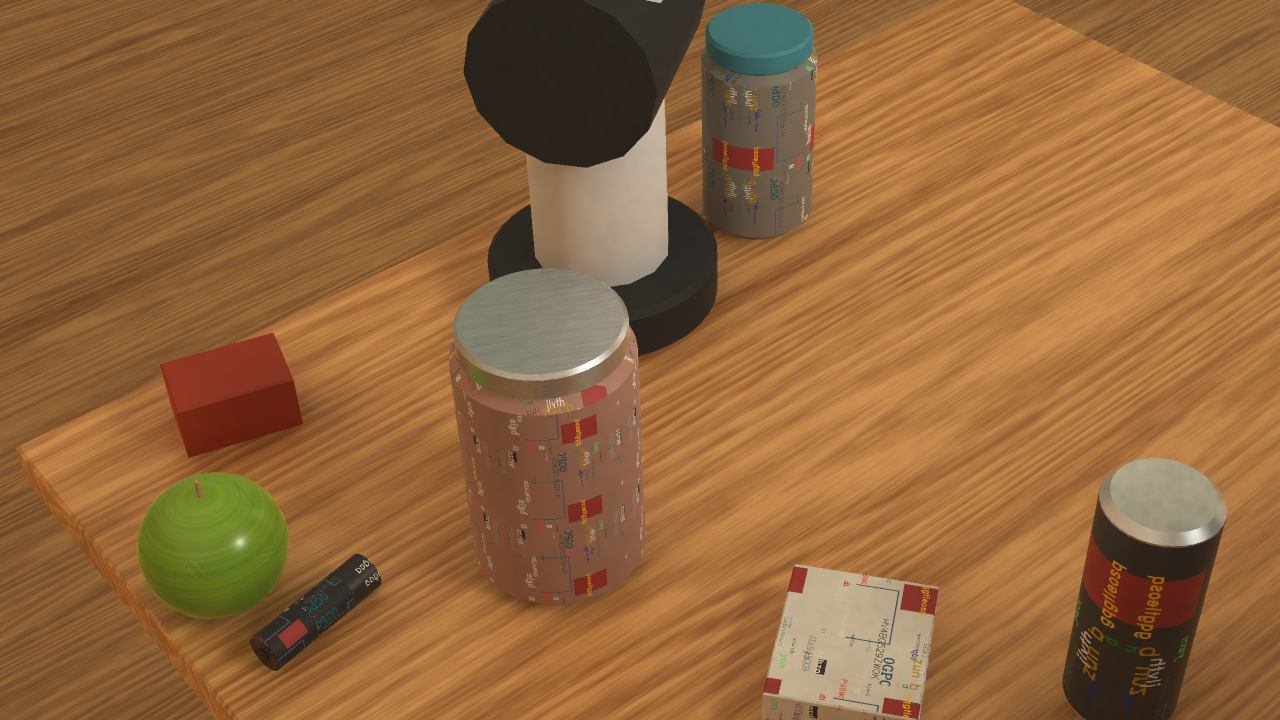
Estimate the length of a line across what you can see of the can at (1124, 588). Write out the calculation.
Actual span ≈ 5.1 cm
Opposite edges: (1082, 580), (1202, 604)
Span in pixels = √((1202 - 1082)² + (604 - 580)²) = 122 px
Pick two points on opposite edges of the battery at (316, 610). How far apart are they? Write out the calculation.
Actual span ≈ 7.2 cm
Opposite edges: (259, 657), (373, 566)
Span in pixels = √((373 - 259)² + (657 - 566)²) = 146 px
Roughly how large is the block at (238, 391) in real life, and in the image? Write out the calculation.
Actual span ≈ 6.6 cm
Opposite edges: (173, 411), (291, 376)
Span in pixels = √((291 - 173)² + (411 - 376)²) = 123 px
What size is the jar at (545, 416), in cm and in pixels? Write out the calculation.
Actual span ≈ 16.9 cm
Opposite edges: (539, 269), (554, 603)
Span in pixels = √((554 - 539)² + (603 - 269)²) = 334 px
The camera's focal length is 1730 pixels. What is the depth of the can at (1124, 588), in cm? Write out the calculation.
Depth = focal length · actual span / span in pixels = 1730 · 5.1 / 122 = 72.3 cm
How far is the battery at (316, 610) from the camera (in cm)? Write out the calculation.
Depth = focal length · actual span / span in pixels = 1730 · 7.2 / 146 = 85.3 cm
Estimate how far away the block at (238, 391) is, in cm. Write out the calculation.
Depth = focal length · actual span / span in pixels = 1730 · 6.6 / 123 = 92.8 cm
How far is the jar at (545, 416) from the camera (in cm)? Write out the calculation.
Depth = focal length · actual span / span in pixels = 1730 · 16.9 / 334 = 87.5 cm
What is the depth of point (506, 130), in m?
0.942
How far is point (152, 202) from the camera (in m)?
2.470
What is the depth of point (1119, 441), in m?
0.957
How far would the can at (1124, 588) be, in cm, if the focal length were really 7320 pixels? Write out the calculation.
Depth = focal length · actual span / span in pixels = 7320 · 5.1 / 122 = 306.0 cm
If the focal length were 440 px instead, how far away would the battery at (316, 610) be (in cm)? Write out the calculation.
Depth = focal length · actual span / span in pixels = 440 · 7.2 / 146 = 21.7 cm
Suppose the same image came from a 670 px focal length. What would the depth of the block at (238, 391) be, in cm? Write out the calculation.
Depth = focal length · actual span / span in pixels = 670 · 6.6 / 123 = 36.0 cm
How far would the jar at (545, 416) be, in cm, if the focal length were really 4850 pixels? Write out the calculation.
Depth = focal length · actual span / span in pixels = 4850 · 16.9 / 334 = 245.4 cm
